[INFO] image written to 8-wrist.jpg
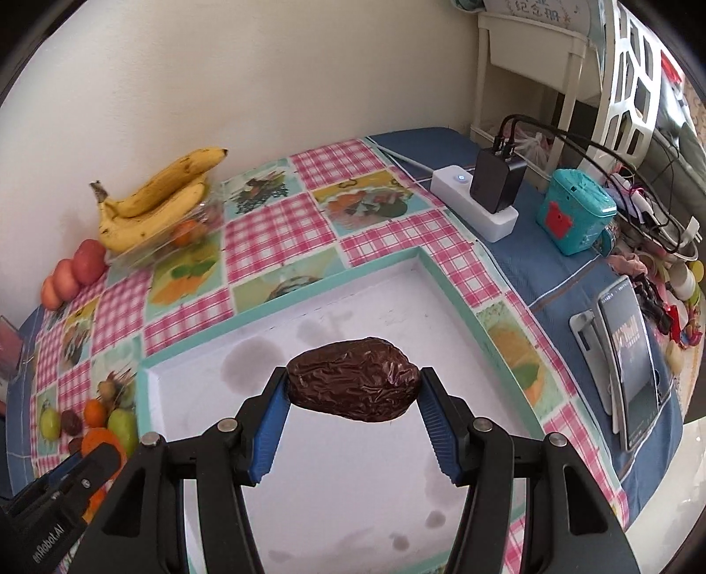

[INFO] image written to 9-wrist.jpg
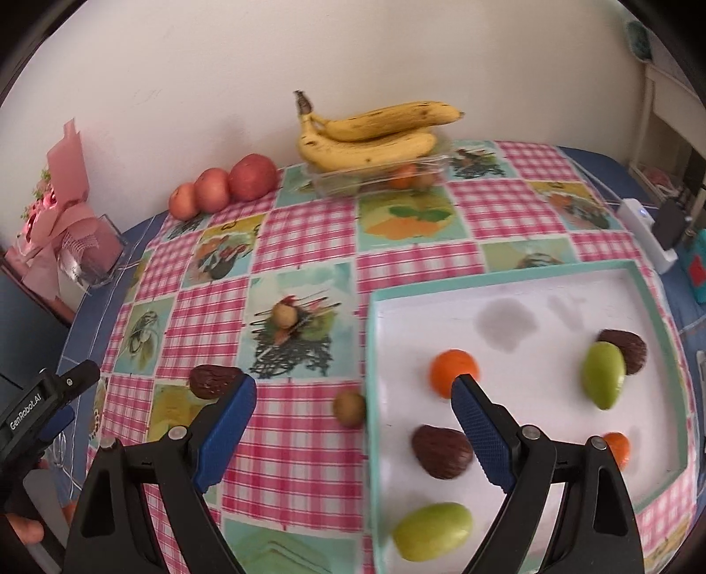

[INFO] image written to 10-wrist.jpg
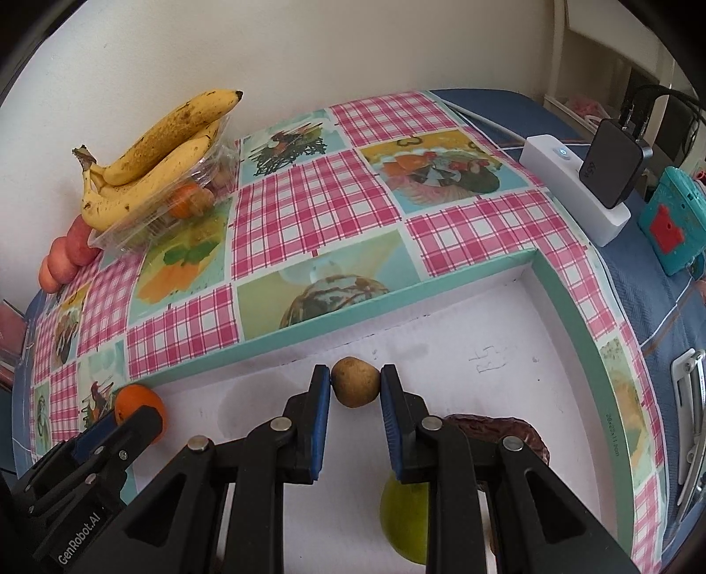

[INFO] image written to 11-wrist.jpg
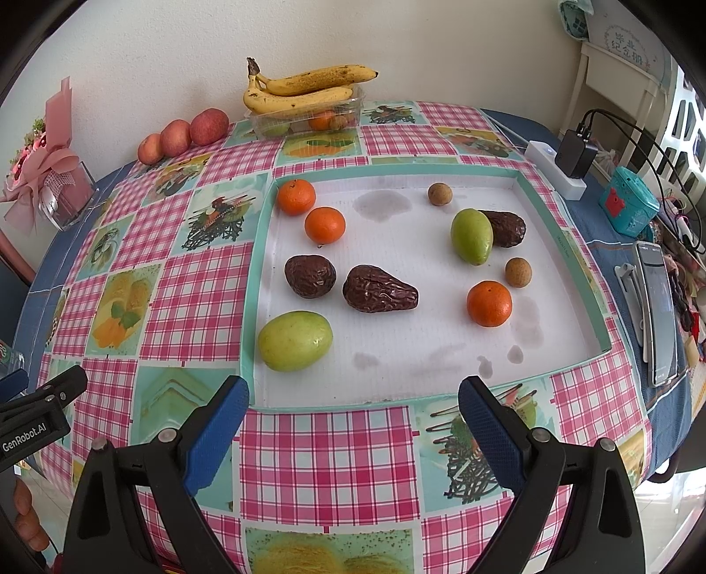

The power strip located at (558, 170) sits 0.268 metres from the camera.
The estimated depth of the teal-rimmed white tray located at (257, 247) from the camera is 0.218 metres.
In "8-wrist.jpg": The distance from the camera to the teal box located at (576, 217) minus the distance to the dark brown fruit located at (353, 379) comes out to 0.113 metres.
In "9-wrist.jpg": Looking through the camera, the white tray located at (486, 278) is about 0.201 metres away.
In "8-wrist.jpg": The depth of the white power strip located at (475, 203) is 0.264 metres.
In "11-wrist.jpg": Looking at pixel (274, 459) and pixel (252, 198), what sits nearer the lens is pixel (274, 459).
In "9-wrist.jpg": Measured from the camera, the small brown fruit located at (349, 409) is 0.177 metres away.
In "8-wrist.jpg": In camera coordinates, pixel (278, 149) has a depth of 0.388 metres.
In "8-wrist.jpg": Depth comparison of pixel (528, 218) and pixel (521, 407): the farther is pixel (528, 218).
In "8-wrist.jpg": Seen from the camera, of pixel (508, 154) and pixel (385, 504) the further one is pixel (508, 154).
